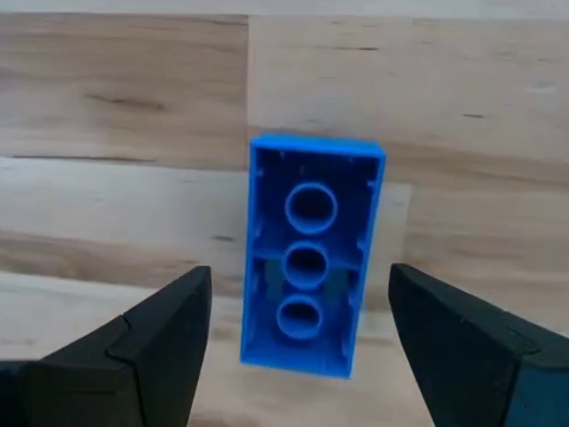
| camera-to-spot at 414,320 distance | 0.092 meters |
| camera-to-spot at 359,221 distance | 0.103 meters |
| camera-to-spot at 422,184 distance | 0.115 meters |
| camera-to-spot at 209,182 distance | 0.123 meters |
